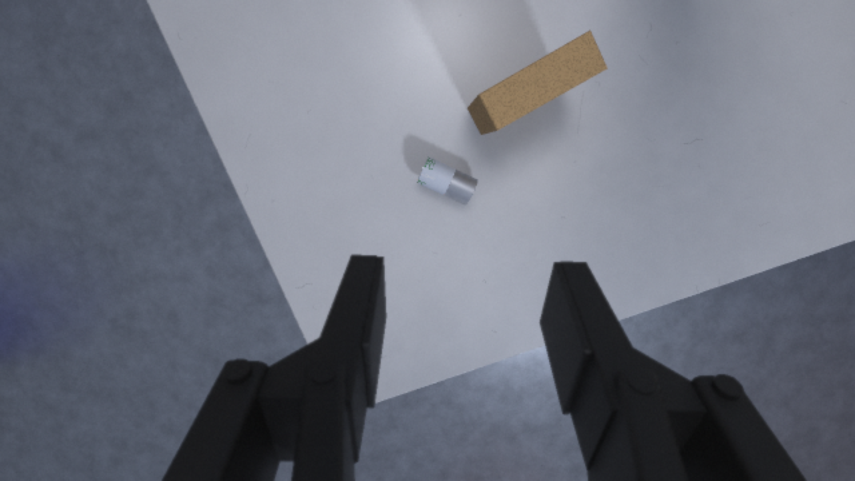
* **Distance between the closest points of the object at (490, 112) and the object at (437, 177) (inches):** 1.5
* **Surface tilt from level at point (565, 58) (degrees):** 0
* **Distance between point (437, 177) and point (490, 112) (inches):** 4.0
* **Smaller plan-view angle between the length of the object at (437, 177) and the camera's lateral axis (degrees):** 25
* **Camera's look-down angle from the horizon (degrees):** 78
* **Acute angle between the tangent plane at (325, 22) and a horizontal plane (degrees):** 0
